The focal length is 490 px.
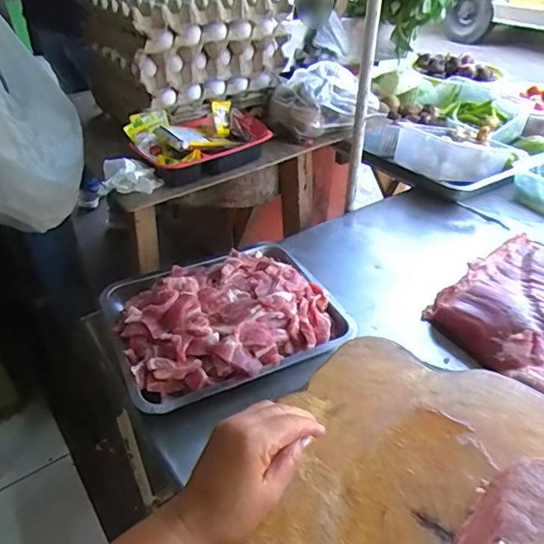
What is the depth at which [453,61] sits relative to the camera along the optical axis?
1396 millimetres

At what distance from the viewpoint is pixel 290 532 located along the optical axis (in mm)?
395

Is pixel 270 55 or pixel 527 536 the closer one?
pixel 527 536

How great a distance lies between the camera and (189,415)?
60.2 centimetres

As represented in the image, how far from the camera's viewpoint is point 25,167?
2.430ft

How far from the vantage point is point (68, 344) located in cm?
130.0

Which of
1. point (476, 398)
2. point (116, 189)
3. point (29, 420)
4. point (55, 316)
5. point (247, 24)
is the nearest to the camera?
point (476, 398)

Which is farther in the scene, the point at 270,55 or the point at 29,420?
the point at 29,420

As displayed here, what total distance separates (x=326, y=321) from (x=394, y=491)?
267mm

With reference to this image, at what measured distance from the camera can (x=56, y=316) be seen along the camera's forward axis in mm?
1222

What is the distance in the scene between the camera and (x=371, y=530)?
1.311 ft

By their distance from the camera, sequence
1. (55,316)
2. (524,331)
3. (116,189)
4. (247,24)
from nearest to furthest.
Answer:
(524,331) < (116,189) < (247,24) < (55,316)

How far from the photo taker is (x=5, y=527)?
3.893ft

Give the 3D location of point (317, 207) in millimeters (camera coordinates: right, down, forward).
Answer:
(164, -235, 1764)

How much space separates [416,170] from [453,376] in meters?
0.591

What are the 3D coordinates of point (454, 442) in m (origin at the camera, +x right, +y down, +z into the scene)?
(0.175, 0.162, 0.464)

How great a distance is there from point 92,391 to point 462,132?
117.3 cm

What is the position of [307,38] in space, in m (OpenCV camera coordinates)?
(0.098, -0.644, 1.339)

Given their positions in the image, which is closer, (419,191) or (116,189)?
(116,189)

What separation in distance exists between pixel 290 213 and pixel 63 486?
894mm

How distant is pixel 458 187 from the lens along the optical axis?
3.225 feet

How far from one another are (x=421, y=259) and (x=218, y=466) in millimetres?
598

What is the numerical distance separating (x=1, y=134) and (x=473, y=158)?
84.3cm
